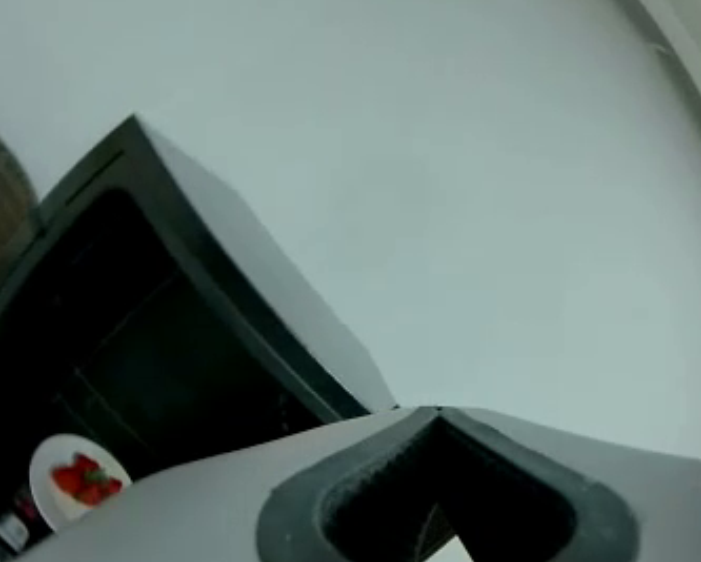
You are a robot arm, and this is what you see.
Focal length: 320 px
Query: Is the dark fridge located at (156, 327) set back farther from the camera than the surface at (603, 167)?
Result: No
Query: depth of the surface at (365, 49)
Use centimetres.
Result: Maybe 73.1 cm.
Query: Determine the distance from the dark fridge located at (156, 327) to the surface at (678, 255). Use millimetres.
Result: It's about 1576 mm.
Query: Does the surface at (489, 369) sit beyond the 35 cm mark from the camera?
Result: Yes
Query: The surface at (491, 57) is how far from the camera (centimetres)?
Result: About 75.4 cm.
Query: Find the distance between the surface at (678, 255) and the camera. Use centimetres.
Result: Roughly 80.4 cm from the viewpoint.
